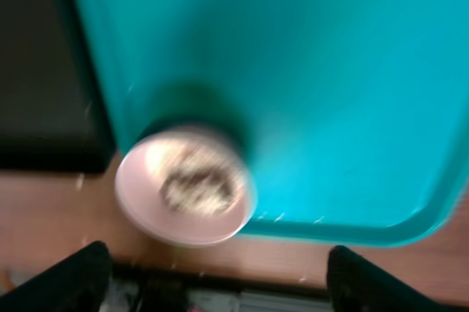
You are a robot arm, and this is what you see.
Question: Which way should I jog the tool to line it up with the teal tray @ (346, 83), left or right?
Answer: right

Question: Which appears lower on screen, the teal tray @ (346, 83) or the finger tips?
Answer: the finger tips

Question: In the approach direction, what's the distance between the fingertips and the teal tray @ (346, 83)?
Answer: ~5.9 in

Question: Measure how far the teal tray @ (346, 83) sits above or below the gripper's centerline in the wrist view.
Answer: 1.1 in up

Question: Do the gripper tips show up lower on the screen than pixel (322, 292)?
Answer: no

